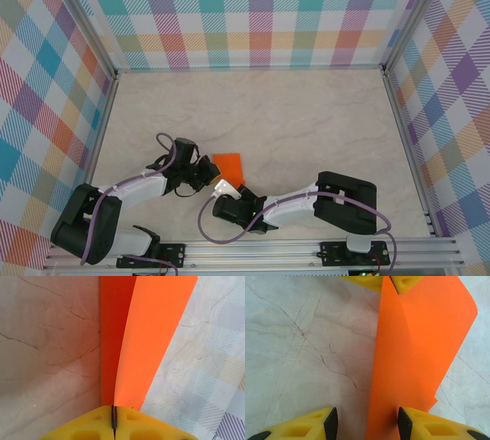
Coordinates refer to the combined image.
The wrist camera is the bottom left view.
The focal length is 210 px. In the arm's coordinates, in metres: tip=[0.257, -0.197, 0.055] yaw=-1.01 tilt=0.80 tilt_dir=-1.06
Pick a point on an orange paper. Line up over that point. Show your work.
Orange paper: pixel (147, 318)
Going straight down, the gripper lands at: (64, 379)
Offset right in the picture ≈ 0.067 m
Offset up in the picture ≈ 0.019 m
Picture right, in the arm's axes = (cos(yaw), sin(yaw)) = (cos(-1.01), sin(-1.01)) = (0.532, -0.847)
Picture up, in the arm's axes = (-sin(yaw), cos(yaw)) = (0.847, 0.532)
Move = offset right * picture right + offset up * picture up = 0.067 * (0.532, -0.847) + 0.019 * (0.847, 0.532) = (0.052, -0.047) m
Goal = tip + move = (0.257, -0.197) + (0.052, -0.047) = (0.309, -0.244) m
Length of the move = sqrt(0.052^2 + (-0.047)^2) = 0.070 m
Already lined up (within 0.02 m)? 0.070 >= 0.02, so no
